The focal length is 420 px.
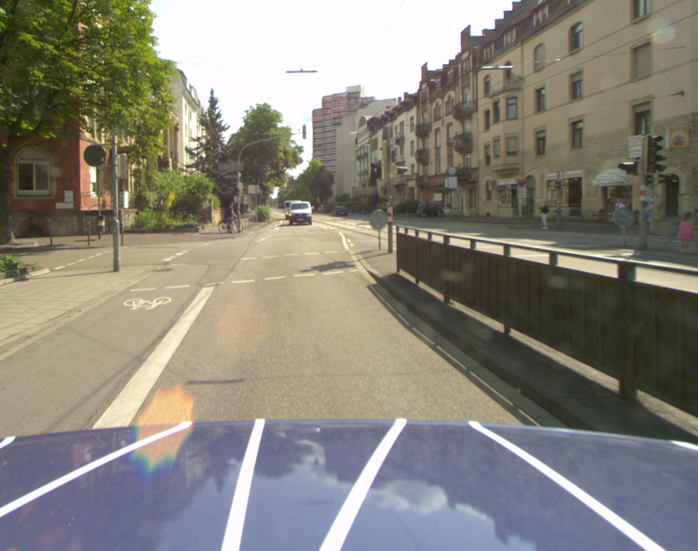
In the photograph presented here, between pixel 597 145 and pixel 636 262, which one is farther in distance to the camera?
pixel 597 145

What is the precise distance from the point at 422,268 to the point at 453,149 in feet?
154

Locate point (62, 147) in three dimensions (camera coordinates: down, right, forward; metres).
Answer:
(-6.26, -14.42, 17.92)

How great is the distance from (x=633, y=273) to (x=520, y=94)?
104 feet

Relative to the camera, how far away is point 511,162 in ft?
127

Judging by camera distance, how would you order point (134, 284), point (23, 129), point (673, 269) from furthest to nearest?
point (23, 129) > point (673, 269) > point (134, 284)

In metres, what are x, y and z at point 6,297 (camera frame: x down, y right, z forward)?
(0.51, -6.73, 7.16)

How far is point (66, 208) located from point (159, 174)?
9729 millimetres

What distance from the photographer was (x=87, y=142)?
19.2m

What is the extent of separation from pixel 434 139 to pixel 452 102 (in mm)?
6088

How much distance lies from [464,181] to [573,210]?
48.1ft

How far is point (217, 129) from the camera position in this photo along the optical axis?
36502 millimetres

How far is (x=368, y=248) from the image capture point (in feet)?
51.4

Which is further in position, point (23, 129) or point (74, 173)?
point (74, 173)

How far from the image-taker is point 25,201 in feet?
56.6

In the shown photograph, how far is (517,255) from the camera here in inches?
548

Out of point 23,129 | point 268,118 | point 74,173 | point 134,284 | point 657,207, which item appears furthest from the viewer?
point 268,118

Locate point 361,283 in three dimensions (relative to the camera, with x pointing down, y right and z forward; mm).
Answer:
(139, 172, 9293)

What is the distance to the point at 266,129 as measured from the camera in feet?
135

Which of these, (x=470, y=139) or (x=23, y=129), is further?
(x=470, y=139)

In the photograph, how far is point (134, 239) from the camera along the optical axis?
1869cm

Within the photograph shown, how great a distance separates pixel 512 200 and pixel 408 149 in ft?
88.8

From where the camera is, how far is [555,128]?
113 ft
